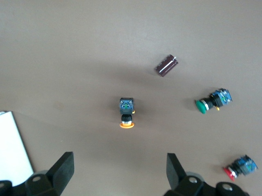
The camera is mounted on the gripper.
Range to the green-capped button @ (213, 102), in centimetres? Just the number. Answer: 39.9
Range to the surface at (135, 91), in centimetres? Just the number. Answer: 42.9
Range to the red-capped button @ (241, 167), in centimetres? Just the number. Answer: 43.7
